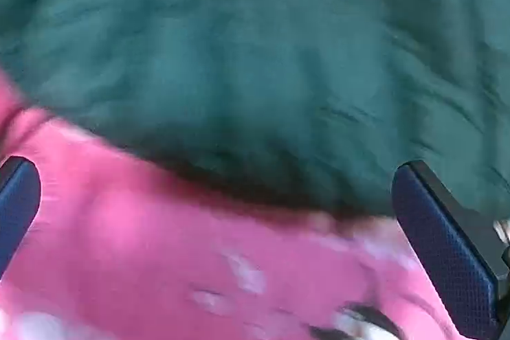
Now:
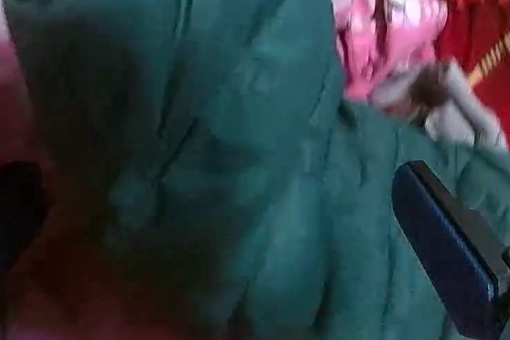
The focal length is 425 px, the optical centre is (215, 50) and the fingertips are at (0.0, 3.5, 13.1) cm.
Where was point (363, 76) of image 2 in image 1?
out of view
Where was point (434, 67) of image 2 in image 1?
out of view
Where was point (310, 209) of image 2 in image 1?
[202, 53]
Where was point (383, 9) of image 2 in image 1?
out of view
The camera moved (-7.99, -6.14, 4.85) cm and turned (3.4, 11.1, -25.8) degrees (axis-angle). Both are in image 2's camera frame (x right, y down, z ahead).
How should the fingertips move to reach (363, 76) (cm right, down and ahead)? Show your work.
In image 1: out of view, so can't triangulate
Estimated depth ≈ 26.2 cm
Right of the camera ≈ 9.5 cm
Down from the camera ≈ 1.7 cm
From the fingertips = (right, down, depth) − fingertips = (9.5, 1.7, 26.2) − (0.0, 3.5, 13.1) = (9.5, -1.8, 13.1) cm
Would closing now pinch that exact spot? no
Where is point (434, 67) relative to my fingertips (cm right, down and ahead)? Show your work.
In image 1: out of view, so can't triangulate
Estimated depth ≈ 27.8 cm
Right of the camera ≈ 15.8 cm
Down from the camera ≈ 1.2 cm
From the fingertips = (right, down, depth) − fingertips = (15.8, 1.2, 27.8) − (0.0, 3.5, 13.1) = (15.8, -2.3, 14.7) cm
Would closing now pinch that exact spot? no
